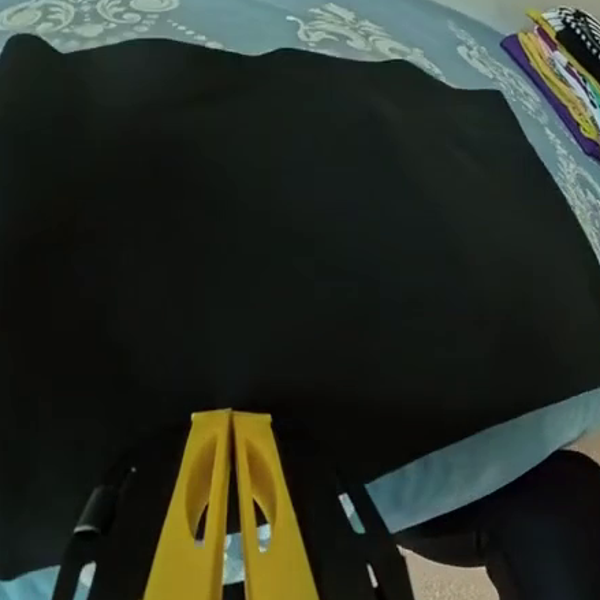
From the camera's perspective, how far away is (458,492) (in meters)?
0.30

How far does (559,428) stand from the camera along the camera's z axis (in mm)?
358

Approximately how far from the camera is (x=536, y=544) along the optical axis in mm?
321

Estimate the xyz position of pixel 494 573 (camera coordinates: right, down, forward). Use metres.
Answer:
(0.255, 0.301, 0.359)

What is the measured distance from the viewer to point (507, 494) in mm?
378

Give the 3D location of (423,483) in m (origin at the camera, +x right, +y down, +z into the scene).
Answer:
(0.103, 0.137, 0.277)

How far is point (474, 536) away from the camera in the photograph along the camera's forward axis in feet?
1.29

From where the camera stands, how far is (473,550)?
398mm

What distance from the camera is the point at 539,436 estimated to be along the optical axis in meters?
0.34

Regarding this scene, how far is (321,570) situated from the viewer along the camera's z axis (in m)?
0.06

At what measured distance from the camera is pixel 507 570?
1.104 ft
